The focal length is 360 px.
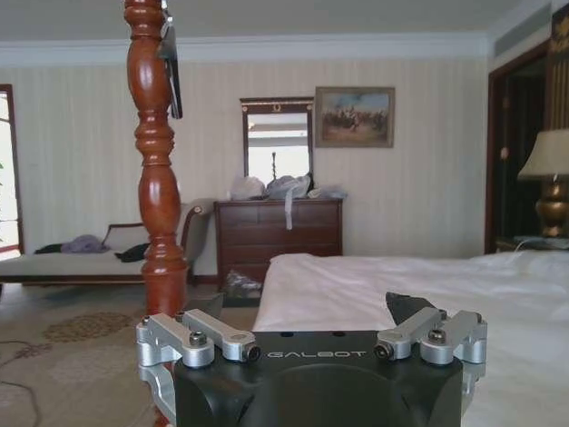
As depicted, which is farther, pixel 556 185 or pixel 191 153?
pixel 191 153

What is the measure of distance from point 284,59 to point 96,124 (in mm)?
2047

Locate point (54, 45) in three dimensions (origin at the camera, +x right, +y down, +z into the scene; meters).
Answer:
(-2.316, -1.690, 3.616)

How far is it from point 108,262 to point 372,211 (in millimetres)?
2556

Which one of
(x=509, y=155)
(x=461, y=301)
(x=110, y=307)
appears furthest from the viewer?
(x=509, y=155)

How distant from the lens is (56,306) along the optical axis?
302.5 cm

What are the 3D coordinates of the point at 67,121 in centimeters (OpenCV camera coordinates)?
(-224.1, -95.2, 369.6)

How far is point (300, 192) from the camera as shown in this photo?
331.9 cm

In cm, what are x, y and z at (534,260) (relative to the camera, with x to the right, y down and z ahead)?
(107.5, 20.1, 151.4)

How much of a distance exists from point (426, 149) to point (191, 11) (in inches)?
101.26

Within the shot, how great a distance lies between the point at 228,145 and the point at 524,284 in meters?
2.98

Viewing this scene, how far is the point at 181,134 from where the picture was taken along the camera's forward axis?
3.69 metres

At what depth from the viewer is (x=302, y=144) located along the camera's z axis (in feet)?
12.02

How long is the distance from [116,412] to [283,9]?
10.209ft

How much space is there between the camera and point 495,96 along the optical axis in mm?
3538

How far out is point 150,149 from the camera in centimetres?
67.2

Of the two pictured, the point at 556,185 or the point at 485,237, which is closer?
the point at 556,185

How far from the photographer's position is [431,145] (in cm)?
369.2

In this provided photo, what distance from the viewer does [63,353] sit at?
2146mm

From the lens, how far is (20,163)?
3.72 m

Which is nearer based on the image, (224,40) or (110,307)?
(110,307)

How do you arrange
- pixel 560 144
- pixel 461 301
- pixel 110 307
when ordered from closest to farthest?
pixel 461 301
pixel 560 144
pixel 110 307

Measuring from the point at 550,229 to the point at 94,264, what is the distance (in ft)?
11.51
